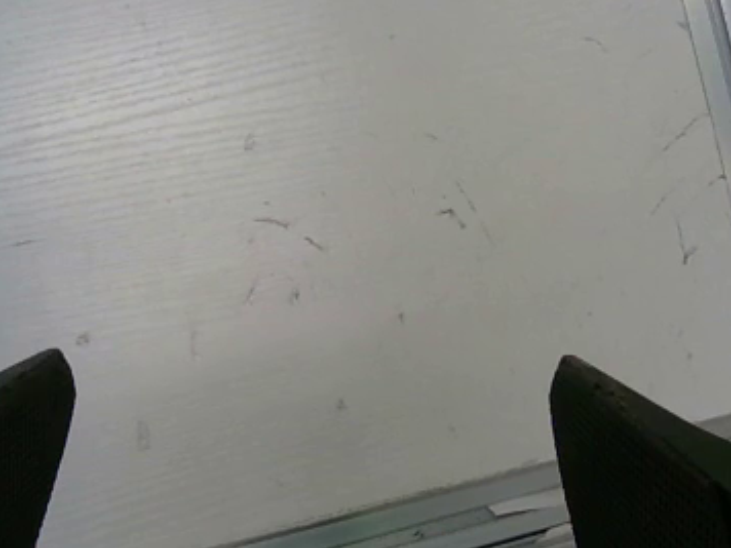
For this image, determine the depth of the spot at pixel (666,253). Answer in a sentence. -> In camera coordinates, the spot at pixel (666,253) has a depth of 0.407 meters.
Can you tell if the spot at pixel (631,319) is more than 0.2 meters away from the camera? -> Yes.
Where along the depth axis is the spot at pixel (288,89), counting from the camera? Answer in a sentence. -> From the viewpoint of this photo, the spot at pixel (288,89) is 0.385 meters away.
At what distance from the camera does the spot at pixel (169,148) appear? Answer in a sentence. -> The camera is separated from the spot at pixel (169,148) by 0.375 meters.
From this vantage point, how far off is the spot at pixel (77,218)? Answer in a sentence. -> From where the picture was taken, the spot at pixel (77,218) is about 0.367 meters away.
